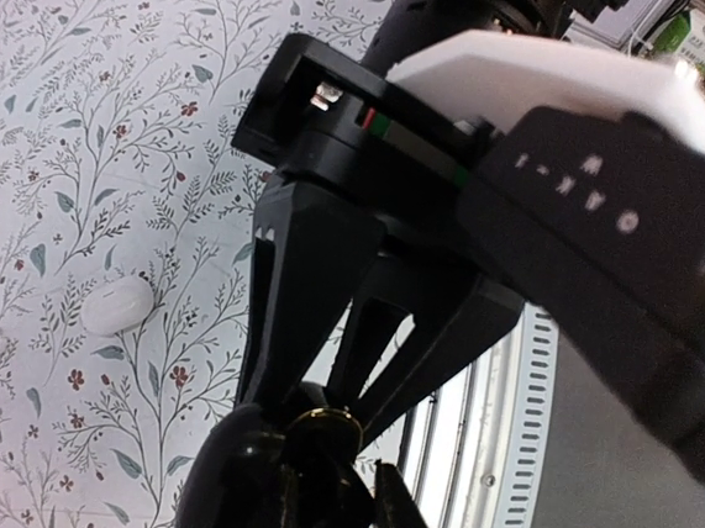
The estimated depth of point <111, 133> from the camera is 365 mm.
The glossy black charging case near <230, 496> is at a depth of 80 mm.
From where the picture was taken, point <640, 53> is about 491 mm away.
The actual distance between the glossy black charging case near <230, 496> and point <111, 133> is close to 403 mm.
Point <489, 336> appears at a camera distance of 104 mm.
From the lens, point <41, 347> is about 296 mm away.
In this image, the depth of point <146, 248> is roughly 336 mm.
